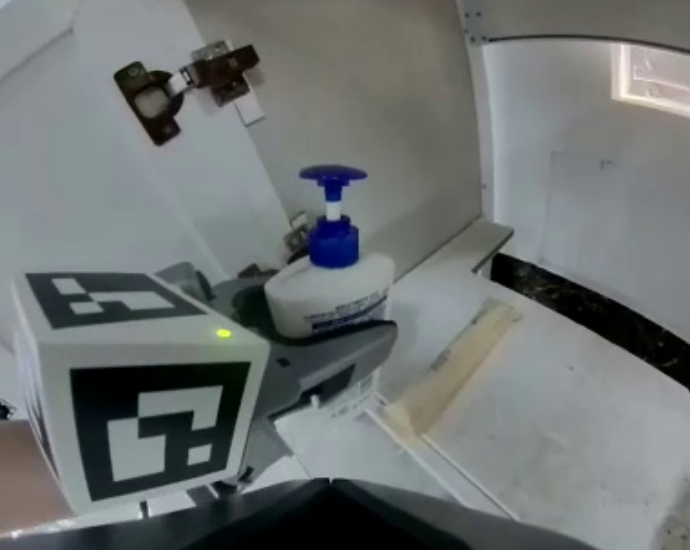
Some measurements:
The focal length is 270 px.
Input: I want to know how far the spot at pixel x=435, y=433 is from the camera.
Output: Around 21.5 cm.
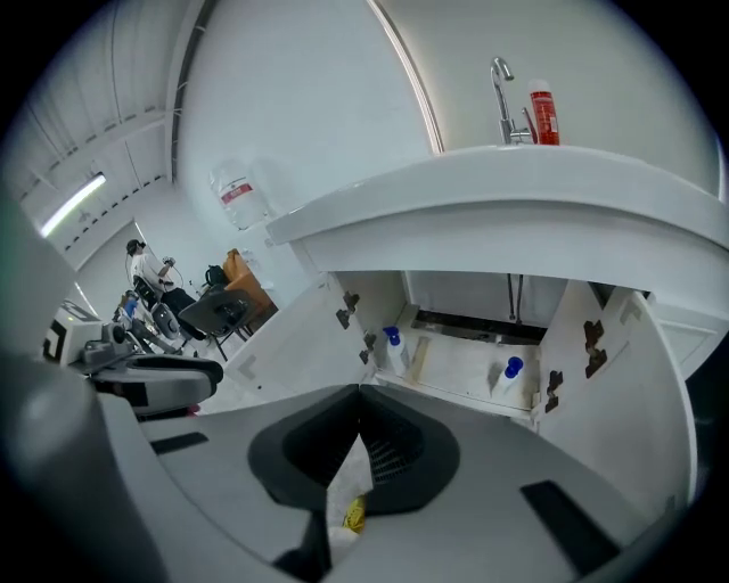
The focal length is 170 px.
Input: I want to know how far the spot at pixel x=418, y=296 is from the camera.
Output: Around 89.3 cm.
